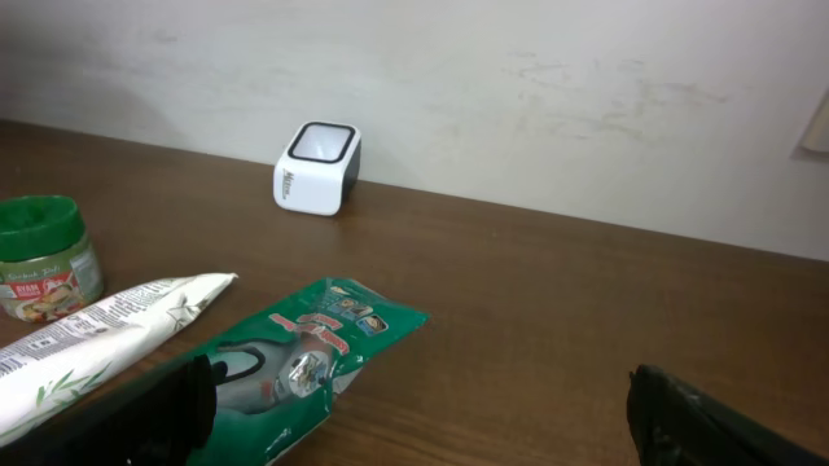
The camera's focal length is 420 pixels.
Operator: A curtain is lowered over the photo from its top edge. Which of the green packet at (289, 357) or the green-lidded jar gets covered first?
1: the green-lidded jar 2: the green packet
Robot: 1
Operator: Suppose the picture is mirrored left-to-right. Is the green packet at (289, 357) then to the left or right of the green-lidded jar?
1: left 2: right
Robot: 1
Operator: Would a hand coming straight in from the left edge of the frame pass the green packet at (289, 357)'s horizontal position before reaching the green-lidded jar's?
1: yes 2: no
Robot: 2
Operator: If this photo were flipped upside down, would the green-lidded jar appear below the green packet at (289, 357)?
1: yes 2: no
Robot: 1
